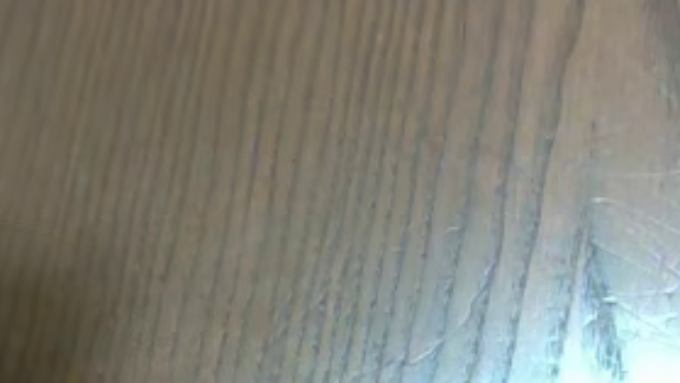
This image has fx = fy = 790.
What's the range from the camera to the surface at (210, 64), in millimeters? 198 millimeters
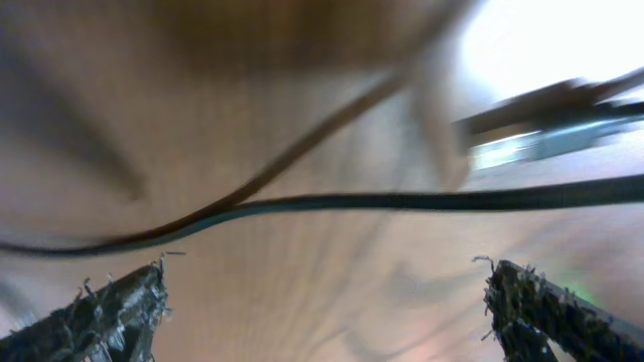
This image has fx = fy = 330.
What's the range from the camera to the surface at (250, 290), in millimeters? 159 millimeters
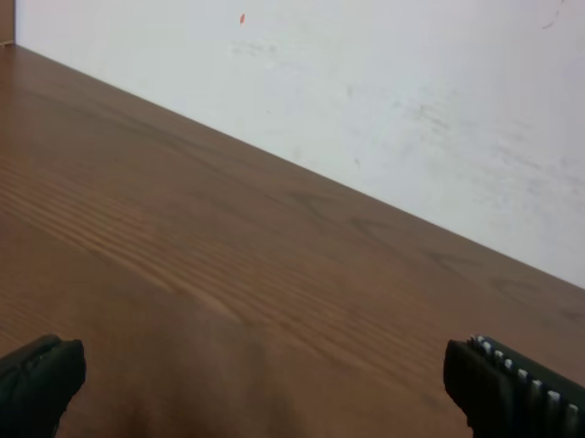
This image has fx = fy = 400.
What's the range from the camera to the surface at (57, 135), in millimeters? 438 millimeters
